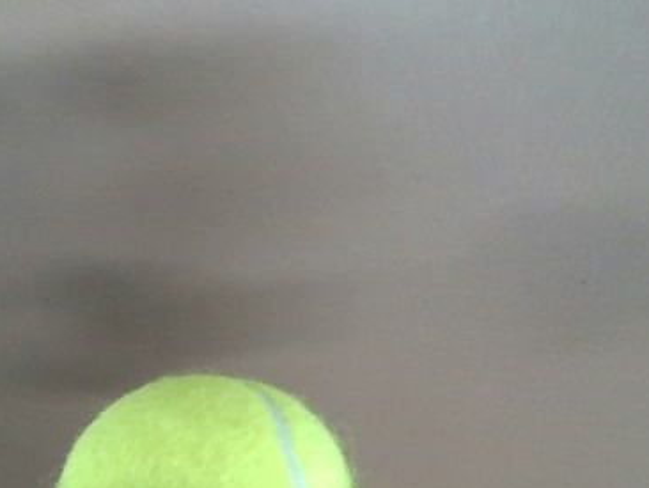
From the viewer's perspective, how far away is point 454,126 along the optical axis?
0.28m

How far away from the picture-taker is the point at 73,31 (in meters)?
0.26

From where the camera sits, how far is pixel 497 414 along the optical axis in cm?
33.0

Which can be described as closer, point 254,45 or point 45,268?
point 254,45

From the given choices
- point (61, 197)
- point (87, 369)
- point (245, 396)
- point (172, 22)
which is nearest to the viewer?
point (245, 396)

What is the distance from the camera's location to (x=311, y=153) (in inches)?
11.09

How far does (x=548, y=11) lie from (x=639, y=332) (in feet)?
0.48

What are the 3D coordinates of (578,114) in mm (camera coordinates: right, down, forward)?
(99, -50, 283)

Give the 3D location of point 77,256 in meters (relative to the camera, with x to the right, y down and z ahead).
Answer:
(-0.108, 0.005, 0.291)

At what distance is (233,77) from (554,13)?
12.2 centimetres

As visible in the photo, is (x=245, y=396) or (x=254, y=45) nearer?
(x=245, y=396)

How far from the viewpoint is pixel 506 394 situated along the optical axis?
12.85 inches

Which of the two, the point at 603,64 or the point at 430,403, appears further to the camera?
the point at 430,403

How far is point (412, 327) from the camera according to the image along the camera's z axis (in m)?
0.31

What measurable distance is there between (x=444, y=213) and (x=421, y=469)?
13.2 centimetres

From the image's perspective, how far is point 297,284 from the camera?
30.1 cm

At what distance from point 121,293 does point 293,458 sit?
0.623 ft

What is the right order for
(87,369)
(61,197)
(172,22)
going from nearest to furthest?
(172,22) < (61,197) < (87,369)

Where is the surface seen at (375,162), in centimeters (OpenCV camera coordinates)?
(2.0, -3.3, 28.4)

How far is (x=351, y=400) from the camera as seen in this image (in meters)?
0.32

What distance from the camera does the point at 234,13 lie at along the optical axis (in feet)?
0.86

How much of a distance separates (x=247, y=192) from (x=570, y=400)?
18.0 cm

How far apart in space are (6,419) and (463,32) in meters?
0.27
